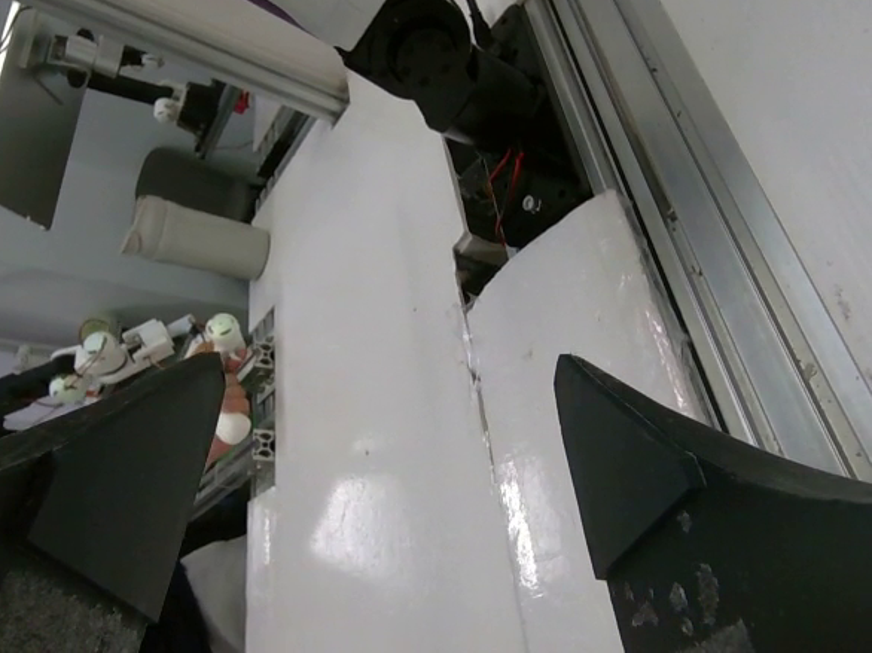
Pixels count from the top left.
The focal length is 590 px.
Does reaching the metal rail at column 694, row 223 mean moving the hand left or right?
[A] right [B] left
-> [A] right
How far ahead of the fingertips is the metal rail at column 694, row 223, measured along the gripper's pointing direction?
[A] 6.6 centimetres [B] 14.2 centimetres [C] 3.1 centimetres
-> [B] 14.2 centimetres
